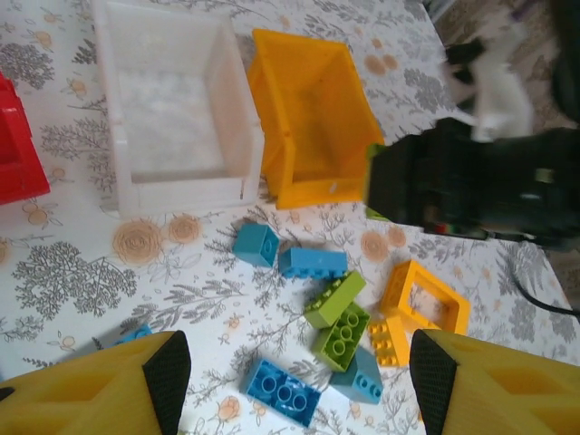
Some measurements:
Input: Does the orange-yellow plastic bin at (319, 122) sit farther than 2 cm from the gripper's aim axis?
A: No
B: Yes
Output: B: Yes
Input: If the robot picked up the orange-yellow plastic bin at (319, 122), which horizontal direction would it need to carry it to reach the white bin at (188, 136)?
A: left
B: right
Output: A: left
Input: Looking at the image, is the blue brick at (268, 384) to the left or to the right of the gripper's fingertips?
A: left
B: right
Output: A: left
